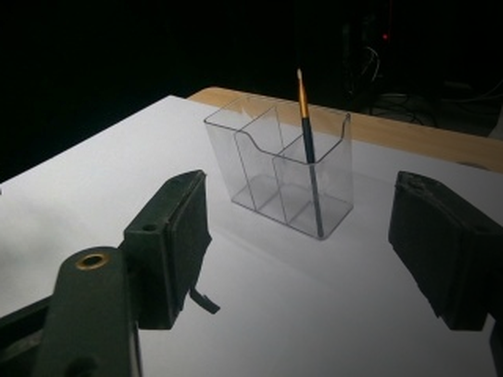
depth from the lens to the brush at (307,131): 11.9 inches.
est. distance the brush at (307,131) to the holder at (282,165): 1.7 inches.
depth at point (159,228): 2.9 inches.
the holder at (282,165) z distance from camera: 11.1 inches.
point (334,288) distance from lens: 10.7 inches.
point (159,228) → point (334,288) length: 9.0 inches.
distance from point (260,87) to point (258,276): 54.9 inches.
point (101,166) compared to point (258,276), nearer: Point (258,276).
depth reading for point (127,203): 17.0 inches.
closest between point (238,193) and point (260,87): Point (238,193).
